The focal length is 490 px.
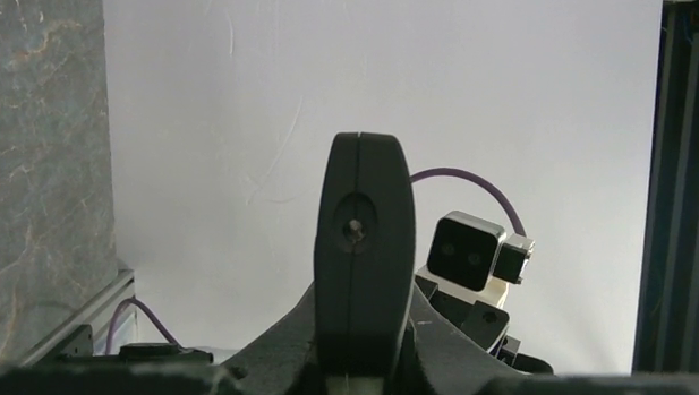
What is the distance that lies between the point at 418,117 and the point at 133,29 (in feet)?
1.504

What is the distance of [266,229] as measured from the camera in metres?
0.811

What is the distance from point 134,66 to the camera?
0.750m

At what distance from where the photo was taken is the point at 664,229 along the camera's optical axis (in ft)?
7.549

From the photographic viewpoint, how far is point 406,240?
7.2 cm

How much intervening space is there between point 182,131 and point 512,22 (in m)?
0.569

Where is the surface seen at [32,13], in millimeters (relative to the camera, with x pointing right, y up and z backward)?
(-305, 178, -487)

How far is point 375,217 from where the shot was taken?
74mm

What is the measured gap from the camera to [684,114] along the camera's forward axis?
2.141 metres

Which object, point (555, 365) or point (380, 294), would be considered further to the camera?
point (555, 365)

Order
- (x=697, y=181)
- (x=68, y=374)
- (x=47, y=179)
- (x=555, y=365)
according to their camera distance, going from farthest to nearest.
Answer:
(x=697, y=181)
(x=555, y=365)
(x=47, y=179)
(x=68, y=374)

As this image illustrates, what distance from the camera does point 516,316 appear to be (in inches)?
35.34

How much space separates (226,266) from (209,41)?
0.357 m

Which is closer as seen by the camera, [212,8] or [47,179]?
[47,179]

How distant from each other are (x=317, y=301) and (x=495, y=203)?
2.732 feet

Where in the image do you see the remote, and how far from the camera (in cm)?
[364, 238], 7.3 cm

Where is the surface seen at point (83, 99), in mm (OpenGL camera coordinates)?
(-323, 119, -608)

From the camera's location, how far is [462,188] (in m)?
0.853
